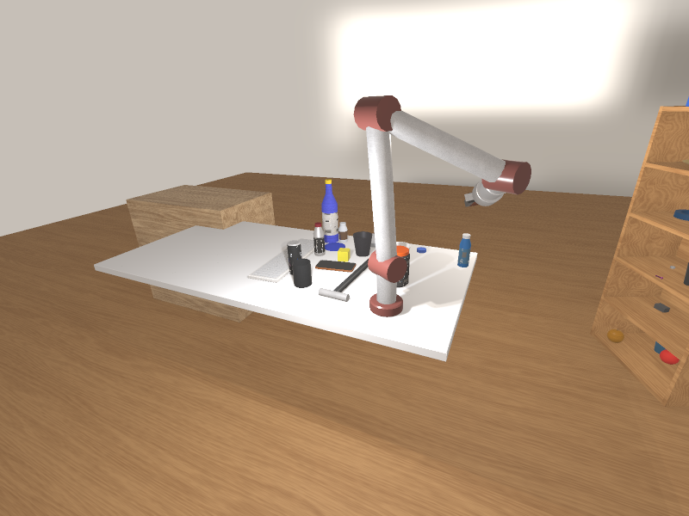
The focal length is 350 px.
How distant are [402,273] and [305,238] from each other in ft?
2.662

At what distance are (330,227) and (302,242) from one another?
0.498 feet

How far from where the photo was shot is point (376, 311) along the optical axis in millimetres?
1104

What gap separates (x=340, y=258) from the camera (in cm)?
149.7

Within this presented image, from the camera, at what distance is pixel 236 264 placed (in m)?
1.504

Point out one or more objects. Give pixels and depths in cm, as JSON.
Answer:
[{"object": "hammer", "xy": [344, 285], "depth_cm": 125.6}, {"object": "bottle", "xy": [464, 251], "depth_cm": 139.0}]

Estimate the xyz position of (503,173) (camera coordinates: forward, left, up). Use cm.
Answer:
(88.9, -40.4, 21.6)

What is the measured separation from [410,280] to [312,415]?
74.2 cm

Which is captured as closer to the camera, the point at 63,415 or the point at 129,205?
the point at 63,415

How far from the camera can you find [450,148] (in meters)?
0.877

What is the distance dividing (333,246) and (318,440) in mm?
831

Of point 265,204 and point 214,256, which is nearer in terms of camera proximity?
point 214,256

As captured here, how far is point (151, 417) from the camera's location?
1.532m

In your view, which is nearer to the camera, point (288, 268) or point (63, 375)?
point (288, 268)

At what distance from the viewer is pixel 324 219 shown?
167.0cm

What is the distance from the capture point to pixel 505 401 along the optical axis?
156.4 cm

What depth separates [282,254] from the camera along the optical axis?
155.3 cm

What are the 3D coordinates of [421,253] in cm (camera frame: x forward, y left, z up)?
(156.2, -34.5, 2.1)
